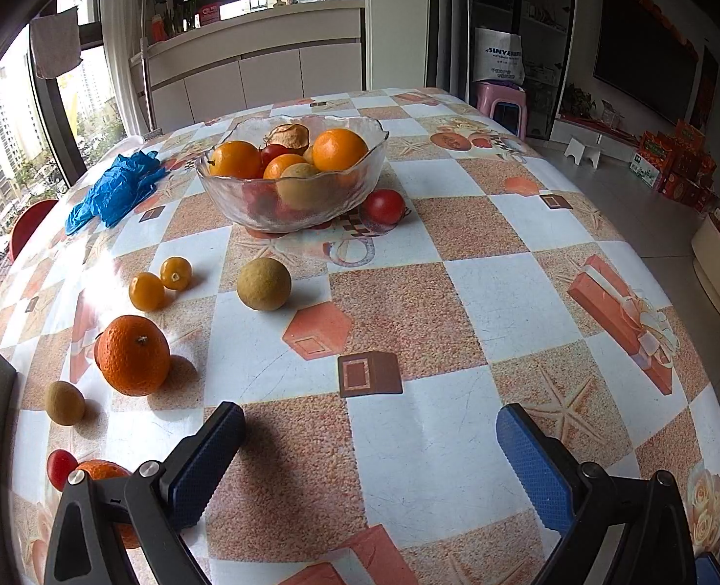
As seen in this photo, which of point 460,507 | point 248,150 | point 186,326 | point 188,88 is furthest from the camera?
point 188,88

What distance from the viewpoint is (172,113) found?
43.34 inches

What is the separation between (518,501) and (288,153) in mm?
240

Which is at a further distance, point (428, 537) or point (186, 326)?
point (186, 326)

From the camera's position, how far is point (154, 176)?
0.882 feet

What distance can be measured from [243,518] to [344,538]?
0.124 feet

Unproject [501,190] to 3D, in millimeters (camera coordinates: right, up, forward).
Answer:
(109, 82, 209)

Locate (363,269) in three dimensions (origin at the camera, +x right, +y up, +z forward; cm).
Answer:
(0.2, 1.2, 16.1)

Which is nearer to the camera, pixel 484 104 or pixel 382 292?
pixel 382 292

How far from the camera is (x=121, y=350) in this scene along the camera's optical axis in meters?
0.095

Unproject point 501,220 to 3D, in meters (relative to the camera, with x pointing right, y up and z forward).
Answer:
(0.095, 0.051, 0.185)

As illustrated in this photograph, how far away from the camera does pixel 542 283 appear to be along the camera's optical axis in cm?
14.8

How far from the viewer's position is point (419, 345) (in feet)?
0.423

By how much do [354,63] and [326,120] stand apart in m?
1.323

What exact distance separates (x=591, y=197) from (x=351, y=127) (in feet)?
5.877

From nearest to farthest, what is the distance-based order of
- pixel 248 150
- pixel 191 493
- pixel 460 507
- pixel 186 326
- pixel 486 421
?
pixel 191 493
pixel 460 507
pixel 486 421
pixel 186 326
pixel 248 150

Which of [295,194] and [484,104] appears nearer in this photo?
[295,194]

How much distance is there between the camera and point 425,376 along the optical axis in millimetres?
119

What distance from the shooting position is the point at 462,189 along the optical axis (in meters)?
0.212

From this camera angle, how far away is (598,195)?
133.7cm

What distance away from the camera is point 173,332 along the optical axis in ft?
0.453

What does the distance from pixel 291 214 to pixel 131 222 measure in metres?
0.188

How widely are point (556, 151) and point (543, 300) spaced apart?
2.293 meters
